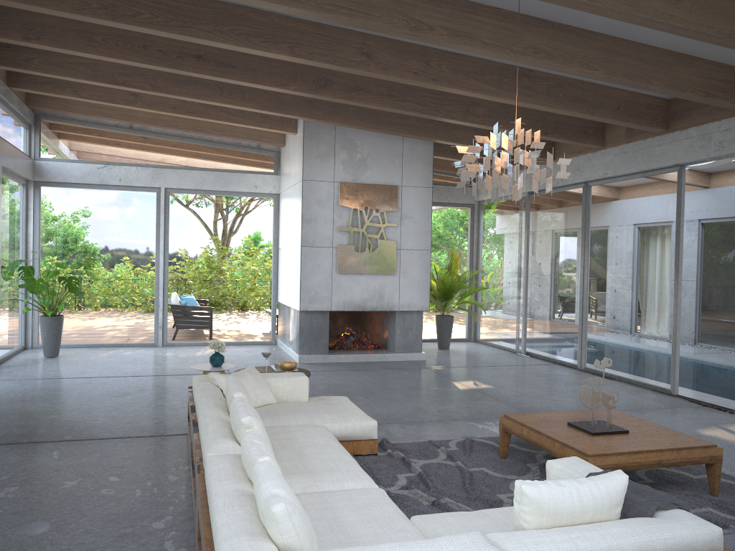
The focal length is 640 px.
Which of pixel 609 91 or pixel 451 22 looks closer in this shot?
pixel 451 22

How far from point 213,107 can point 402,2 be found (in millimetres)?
4780

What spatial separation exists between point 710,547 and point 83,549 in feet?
9.57

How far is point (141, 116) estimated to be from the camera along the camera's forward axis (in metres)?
10.1

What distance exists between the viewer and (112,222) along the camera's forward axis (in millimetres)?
10534

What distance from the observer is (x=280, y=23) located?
6174 millimetres

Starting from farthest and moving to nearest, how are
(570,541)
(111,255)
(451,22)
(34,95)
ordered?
(111,255), (34,95), (451,22), (570,541)

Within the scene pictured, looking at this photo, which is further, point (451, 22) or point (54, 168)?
point (54, 168)

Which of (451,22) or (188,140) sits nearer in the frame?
(451,22)

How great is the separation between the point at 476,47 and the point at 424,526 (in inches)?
161

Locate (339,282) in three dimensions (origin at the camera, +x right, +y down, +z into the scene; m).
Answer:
(-0.41, 0.10, 9.47)

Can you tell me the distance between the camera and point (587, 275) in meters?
9.22

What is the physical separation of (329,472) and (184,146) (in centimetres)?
847

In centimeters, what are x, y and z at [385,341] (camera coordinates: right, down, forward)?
(29, 108, 1037)

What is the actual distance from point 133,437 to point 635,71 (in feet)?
18.3

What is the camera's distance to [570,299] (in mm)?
9601

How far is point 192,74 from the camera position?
23.4ft

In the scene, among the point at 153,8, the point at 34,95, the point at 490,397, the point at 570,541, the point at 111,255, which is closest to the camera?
the point at 570,541

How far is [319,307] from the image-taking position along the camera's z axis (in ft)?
30.8

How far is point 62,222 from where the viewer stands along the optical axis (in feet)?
33.9

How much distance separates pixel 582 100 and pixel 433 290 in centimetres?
505

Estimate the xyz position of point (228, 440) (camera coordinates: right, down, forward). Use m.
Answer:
(-0.75, 0.89, 3.42)

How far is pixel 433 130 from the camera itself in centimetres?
919
